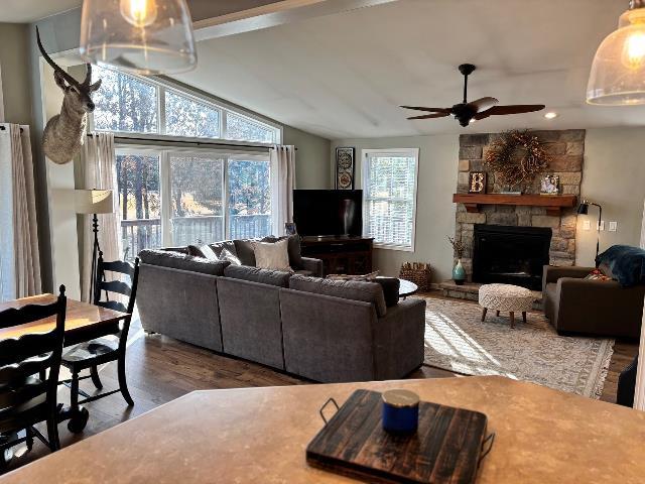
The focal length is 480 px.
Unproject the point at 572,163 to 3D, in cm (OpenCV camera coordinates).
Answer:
(328, -102, 625)

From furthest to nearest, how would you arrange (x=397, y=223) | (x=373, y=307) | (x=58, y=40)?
(x=397, y=223), (x=58, y=40), (x=373, y=307)

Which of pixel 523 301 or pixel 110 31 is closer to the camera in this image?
pixel 110 31

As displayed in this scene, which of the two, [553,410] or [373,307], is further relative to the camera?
[373,307]

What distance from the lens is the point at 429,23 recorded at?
3.87 meters

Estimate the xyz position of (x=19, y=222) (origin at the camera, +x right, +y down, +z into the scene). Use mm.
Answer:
(-2844, -185, 4480)

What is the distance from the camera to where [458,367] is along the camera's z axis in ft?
14.0

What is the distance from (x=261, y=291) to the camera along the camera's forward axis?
3943 millimetres

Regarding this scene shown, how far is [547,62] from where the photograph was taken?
425 cm

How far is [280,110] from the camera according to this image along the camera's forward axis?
22.8 ft

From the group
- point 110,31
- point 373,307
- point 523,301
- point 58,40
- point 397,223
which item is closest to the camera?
point 110,31

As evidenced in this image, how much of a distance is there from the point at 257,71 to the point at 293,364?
3.48 m

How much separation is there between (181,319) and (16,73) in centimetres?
282

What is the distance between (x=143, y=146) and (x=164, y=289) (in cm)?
213

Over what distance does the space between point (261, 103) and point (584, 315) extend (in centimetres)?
484

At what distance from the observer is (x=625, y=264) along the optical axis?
4.91 meters

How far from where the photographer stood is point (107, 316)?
9.60 ft

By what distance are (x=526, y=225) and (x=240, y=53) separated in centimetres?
442

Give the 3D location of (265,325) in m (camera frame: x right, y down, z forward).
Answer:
(-0.48, 0.70, 3.99)

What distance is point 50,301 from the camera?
3.21 metres

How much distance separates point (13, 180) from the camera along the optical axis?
174 inches

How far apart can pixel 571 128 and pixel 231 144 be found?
4.60m

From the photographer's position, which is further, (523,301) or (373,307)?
(523,301)
